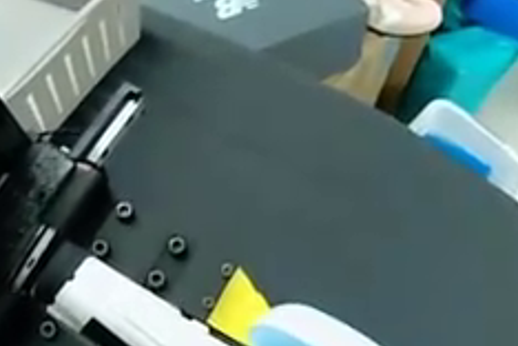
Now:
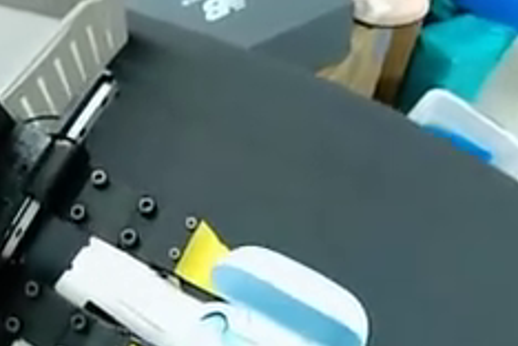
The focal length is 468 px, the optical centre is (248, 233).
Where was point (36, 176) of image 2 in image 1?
[54, 204]
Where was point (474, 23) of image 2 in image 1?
[482, 35]
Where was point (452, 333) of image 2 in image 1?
out of view
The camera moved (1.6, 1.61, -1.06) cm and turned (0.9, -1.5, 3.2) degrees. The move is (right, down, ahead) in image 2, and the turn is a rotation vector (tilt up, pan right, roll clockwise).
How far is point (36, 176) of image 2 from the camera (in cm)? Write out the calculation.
Match in image 1: (54, 204)
Lens distortion: too large to triangulate
Depth ≈ 14.8 cm
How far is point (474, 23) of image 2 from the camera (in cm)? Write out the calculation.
Match in image 1: (482, 35)
Lens distortion: too large to triangulate
Depth ≈ 102.5 cm
